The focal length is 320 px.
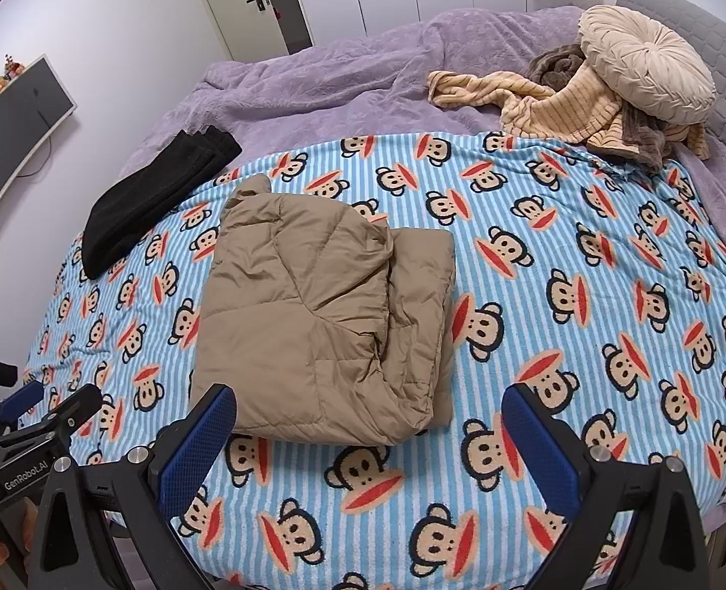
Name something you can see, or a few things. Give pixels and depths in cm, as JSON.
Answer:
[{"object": "folded tan jacket", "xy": [320, 327], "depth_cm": 28.0}]

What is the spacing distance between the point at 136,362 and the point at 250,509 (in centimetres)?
31.9

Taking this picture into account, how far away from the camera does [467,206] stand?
470mm

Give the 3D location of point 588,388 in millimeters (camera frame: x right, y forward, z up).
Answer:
(274, 294, -114)

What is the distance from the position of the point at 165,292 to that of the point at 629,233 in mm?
792

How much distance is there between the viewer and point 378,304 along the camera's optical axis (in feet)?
0.975

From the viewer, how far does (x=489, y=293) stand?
385 millimetres

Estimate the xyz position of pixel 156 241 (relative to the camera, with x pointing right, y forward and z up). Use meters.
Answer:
(-0.438, 0.549, 0.112)

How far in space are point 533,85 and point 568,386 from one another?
0.636 m

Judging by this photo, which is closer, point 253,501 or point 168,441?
point 168,441

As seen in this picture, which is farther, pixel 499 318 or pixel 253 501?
pixel 499 318

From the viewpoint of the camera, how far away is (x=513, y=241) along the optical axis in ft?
1.360

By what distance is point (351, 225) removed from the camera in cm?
33.4

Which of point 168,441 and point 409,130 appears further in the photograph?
point 409,130

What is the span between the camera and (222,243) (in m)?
0.370

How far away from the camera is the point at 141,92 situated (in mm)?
1321

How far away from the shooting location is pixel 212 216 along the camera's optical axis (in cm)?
55.4

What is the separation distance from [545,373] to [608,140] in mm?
499
